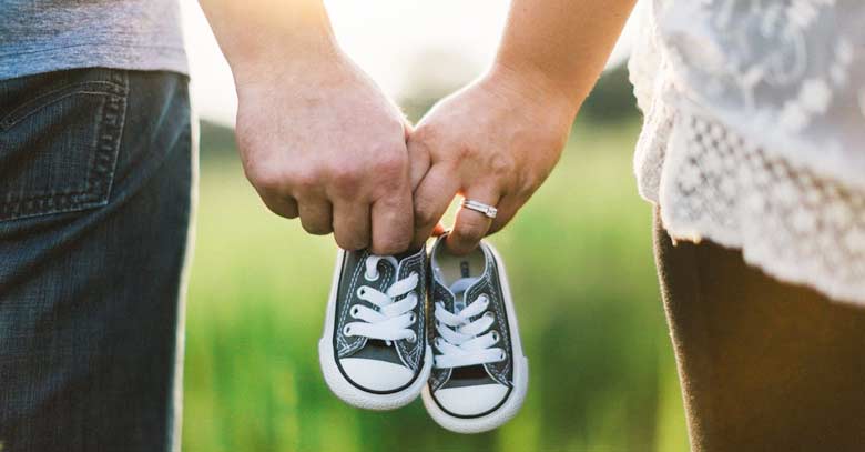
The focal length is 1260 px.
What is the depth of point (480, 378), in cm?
71.0
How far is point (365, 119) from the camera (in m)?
0.661
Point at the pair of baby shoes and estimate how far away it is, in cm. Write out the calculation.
Pixel: (416, 350)
Opposite edges: (329, 299), (527, 374)
Apparent size = sqrt((527 - 329)^2 + (374 - 299)^2) = 212 px
Real size ≈ 12.0 cm
Distance = focal length * real size / apparent size = 1260 * 12.0 / 212 = 71.3 cm
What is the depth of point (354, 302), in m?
0.717
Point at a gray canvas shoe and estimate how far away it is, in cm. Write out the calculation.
Pixel: (472, 343)
Opposite edges: (468, 254), (477, 432)
Apparent size = sqrt((477 - 468)^2 + (432 - 254)^2) = 178 px
Real size ≈ 10.2 cm
Distance = focal length * real size / apparent size = 1260 * 10.2 / 178 = 72.2 cm
